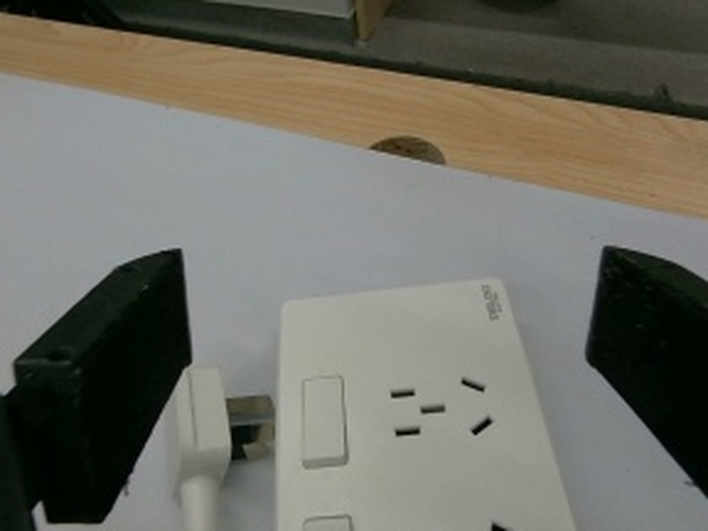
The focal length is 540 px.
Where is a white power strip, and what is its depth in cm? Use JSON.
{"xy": [414, 456], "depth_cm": 16.4}
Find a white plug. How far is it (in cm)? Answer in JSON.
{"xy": [197, 416], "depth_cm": 16.8}
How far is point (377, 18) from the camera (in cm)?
156.2
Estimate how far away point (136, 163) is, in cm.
30.4
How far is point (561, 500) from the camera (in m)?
0.152
